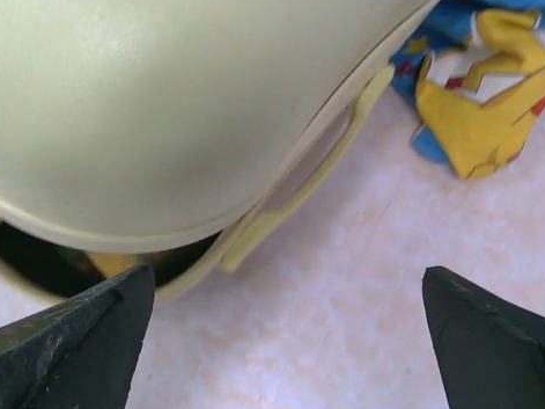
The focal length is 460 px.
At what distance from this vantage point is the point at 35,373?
84 mm

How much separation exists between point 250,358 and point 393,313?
134mm

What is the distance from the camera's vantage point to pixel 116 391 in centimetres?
12.0

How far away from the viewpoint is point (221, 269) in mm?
393

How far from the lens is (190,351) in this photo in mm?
372

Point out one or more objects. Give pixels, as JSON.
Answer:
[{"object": "lid", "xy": [163, 68]}]

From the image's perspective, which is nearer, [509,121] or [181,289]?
[181,289]

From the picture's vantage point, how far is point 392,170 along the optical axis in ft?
1.447

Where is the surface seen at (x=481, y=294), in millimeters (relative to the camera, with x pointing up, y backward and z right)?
(-23, -111, 53)

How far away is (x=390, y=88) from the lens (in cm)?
46.5

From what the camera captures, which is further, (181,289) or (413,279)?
(413,279)

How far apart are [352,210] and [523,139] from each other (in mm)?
171

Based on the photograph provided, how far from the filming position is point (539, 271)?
0.433 meters

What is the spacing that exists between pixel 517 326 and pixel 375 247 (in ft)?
1.086

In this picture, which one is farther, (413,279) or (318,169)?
(413,279)

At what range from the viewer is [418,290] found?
41.2 cm

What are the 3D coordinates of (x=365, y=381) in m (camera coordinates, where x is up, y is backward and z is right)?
(-0.153, -0.383, 0.080)
